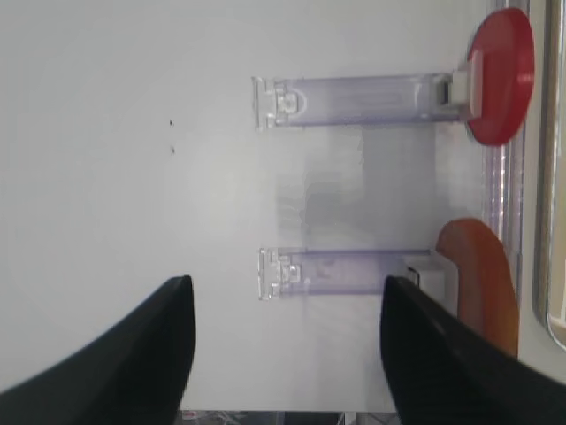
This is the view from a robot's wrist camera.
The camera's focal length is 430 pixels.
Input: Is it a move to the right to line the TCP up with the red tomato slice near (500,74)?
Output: yes
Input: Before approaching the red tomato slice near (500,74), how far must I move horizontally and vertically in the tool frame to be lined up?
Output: In the gripper's own frame, pointing the fingers straight at the red tomato slice near (500,74) calls for a shift of 12.5 centimeters to the right and 4.2 centimeters up.
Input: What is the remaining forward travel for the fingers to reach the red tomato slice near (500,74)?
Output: The red tomato slice near (500,74) is 15.4 centimeters ahead.
